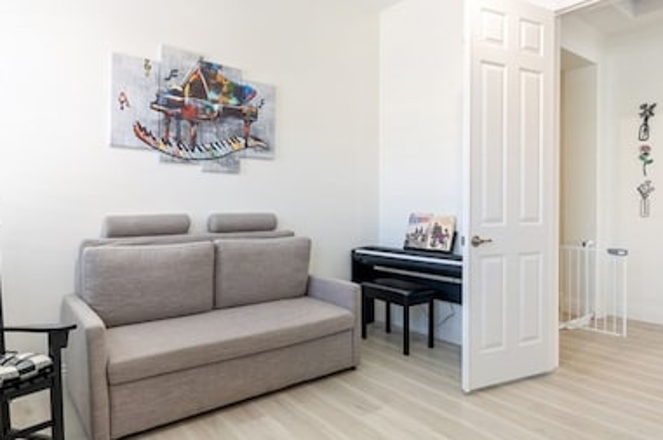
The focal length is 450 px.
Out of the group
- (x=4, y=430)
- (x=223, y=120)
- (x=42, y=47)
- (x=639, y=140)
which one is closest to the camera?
(x=4, y=430)

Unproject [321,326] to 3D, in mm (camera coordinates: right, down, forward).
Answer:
(-65, 675, 2855)

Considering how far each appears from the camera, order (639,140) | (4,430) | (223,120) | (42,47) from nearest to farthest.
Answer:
(4,430)
(42,47)
(223,120)
(639,140)

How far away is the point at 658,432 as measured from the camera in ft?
7.20

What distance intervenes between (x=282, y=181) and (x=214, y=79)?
3.06 ft

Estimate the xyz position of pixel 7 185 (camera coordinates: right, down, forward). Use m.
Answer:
(-1.86, -0.20, 2.62)

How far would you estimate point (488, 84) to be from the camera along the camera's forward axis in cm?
276

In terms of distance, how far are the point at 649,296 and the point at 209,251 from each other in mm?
4077

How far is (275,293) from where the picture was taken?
331 cm

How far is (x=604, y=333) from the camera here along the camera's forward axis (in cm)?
393

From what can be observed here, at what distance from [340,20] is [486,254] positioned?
2.57 metres

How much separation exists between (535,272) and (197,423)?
2258 millimetres

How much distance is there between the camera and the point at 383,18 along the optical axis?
4371 mm

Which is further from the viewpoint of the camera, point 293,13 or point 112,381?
point 293,13

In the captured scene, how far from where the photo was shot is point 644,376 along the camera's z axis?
291 centimetres

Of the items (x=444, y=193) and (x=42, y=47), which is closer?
(x=42, y=47)

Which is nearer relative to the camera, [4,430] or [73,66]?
[4,430]

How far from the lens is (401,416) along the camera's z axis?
2.42 meters

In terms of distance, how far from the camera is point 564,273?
187 inches

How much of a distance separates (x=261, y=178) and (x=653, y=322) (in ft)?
12.7

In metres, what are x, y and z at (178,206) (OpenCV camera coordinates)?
(-1.09, -0.10, 3.23)

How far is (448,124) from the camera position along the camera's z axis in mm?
3778

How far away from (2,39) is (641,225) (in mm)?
5280
